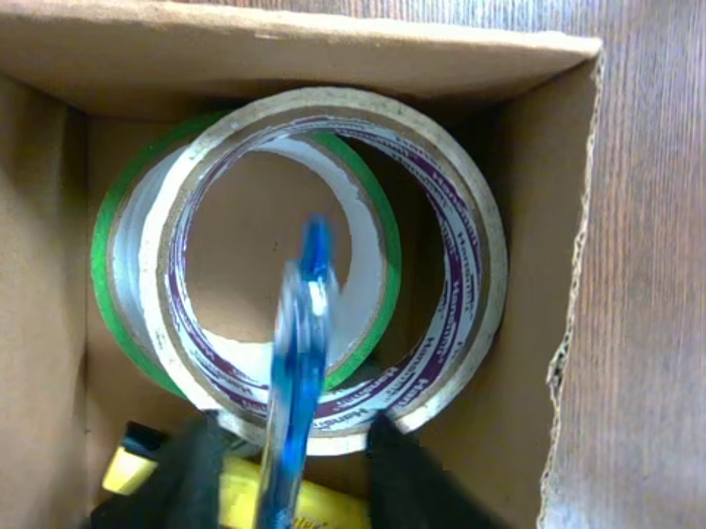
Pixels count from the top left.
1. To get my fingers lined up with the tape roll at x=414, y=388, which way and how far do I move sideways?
3.0 cm to the right.
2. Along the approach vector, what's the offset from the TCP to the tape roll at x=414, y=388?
2.7 cm.
